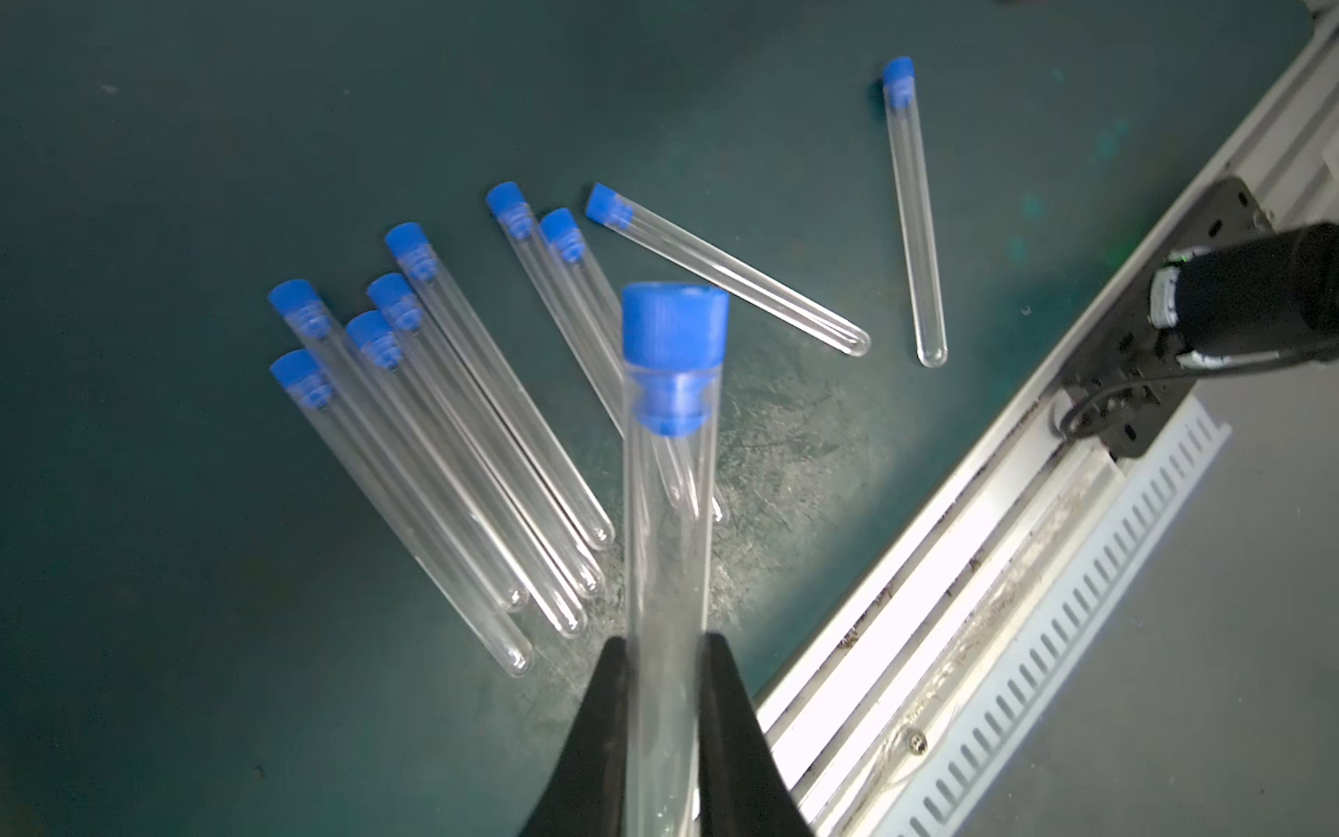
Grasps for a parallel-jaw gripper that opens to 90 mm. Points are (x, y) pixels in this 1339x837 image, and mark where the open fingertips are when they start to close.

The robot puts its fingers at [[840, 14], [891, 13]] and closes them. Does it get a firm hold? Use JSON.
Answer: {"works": false, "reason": "misses"}

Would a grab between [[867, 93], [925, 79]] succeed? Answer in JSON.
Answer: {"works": true}

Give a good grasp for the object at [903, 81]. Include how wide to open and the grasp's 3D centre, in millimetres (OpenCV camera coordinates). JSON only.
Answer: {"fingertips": [[864, 100], [930, 72]], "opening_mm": 49, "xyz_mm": [131, -168, 260]}

